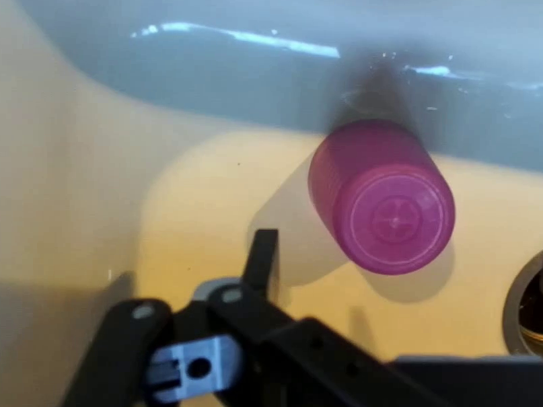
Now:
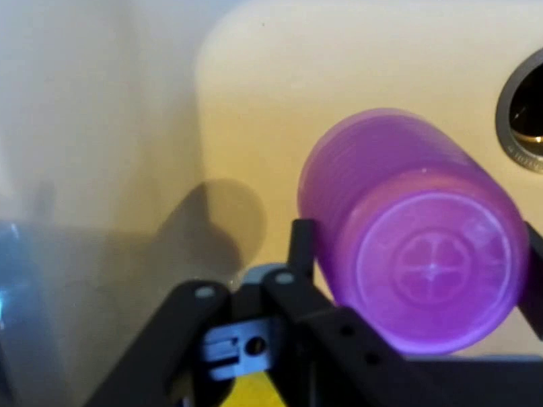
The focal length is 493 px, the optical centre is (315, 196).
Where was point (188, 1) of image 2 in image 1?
[151, 124]
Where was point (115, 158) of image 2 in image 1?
[1, 314]
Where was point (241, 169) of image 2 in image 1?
hidden
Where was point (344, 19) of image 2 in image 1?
hidden
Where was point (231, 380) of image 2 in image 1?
on the gripper
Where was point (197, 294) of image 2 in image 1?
on the gripper
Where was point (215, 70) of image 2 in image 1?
[170, 207]
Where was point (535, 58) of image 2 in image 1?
out of view
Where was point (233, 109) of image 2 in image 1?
[185, 256]
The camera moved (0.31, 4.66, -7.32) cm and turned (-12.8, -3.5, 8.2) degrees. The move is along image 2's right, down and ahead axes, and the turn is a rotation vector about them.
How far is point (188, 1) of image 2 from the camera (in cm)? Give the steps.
Same point in image 1: (151, 124)
Lens distortion: small
Without the rotation = (151, 124) rotated by (12.8, 3.5, -8.2) degrees = (159, 32)
Disparity in y = 32 - 1 = 31 px
Pixels from centre = 32 - 196 = -164 px
Depth = (focal length · move down - pixels from centre · move ahead) / disparity = (493 · 4.66 - (-164) · (-7.32)) / 31 = (2297.38 - 1200.48) / 31 = 1096.9 / 31 = 35.4 cm
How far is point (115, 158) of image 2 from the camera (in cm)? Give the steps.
Same point in image 1: (1, 314)
Lens distortion: small
Without the rotation = (1, 314) rotated by (12.8, 3.5, -8.2) degrees = (63, 238)
Disparity in y = 238 - 158 = 80 px
Pixels from centre = 238 - 196 = 42 px
Depth = (focal length · move down - pixels from centre · move ahead) / disparity = (493 · 4.66 - 42 · (-7.32)) / 80 = (2297.38 - (-307.44)) / 80 = 2604.82 / 80 = 32.6 cm
